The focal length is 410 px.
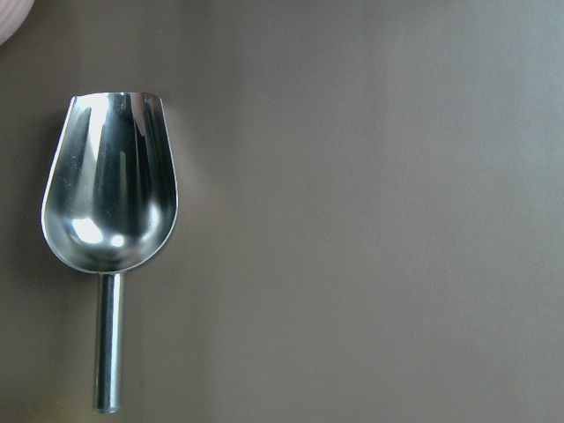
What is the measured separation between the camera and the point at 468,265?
34.2cm

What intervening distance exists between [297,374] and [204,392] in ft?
0.25

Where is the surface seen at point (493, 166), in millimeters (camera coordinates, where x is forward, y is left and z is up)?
(345, -178, 37)

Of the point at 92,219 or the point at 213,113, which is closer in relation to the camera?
the point at 92,219

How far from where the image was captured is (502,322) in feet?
1.12

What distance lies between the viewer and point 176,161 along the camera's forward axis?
1.099 ft

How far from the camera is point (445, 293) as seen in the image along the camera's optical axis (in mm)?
341

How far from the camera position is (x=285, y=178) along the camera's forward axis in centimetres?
33.8

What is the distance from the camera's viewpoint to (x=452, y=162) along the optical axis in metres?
0.34

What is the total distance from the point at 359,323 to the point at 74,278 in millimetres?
236

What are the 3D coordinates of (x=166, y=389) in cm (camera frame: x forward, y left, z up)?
(33.1, 9.4, -14.6)

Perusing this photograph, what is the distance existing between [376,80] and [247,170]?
0.434 feet

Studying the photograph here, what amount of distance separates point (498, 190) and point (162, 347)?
12.14 inches

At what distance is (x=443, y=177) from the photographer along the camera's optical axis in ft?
1.12

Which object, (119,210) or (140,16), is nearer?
(119,210)

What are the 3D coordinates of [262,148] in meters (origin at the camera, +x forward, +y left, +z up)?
(0.338, 0.017, 0.051)

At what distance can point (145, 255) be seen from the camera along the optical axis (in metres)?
0.30

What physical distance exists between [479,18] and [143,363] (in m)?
0.40

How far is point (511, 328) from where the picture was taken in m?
0.34

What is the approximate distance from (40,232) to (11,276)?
0.04 meters
